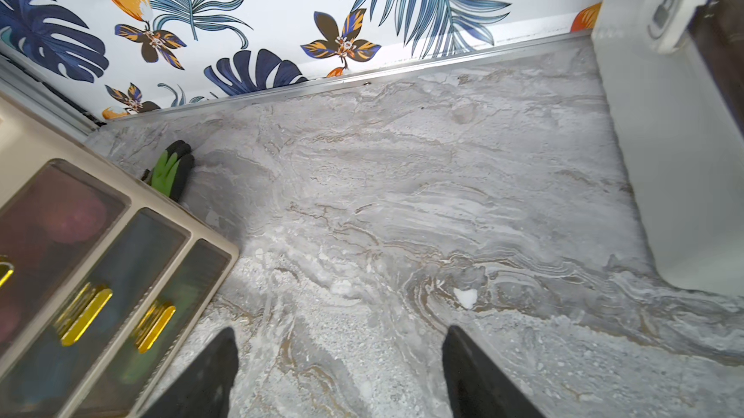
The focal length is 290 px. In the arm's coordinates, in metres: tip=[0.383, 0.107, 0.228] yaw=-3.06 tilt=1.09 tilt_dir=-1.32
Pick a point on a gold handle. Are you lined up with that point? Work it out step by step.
Gold handle: pixel (159, 315)
Going straight down, the gripper lands at: (414, 375)
Error right in the picture ≈ -0.255 m
Error up in the picture ≈ 0.048 m
Picture right, in the arm's axes = (cos(yaw), sin(yaw)) = (cos(-3.06), sin(-3.06)) = (-0.997, -0.082)
Picture up, in the arm's axes = (-sin(yaw), cos(yaw)) = (0.082, -0.997)
Move = error right · picture right + error up · picture up = -0.255 · (-0.997, -0.082) + 0.048 · (0.082, -0.997) = (0.258, -0.027) m
Target = tip + move = (0.383, 0.107) + (0.258, -0.027) = (0.641, 0.080) m
Distance to move = √(0.258² + (-0.027)²) = 0.259 m
Lined up (within 0.02 m)? 0.259 ≥ 0.02, so no
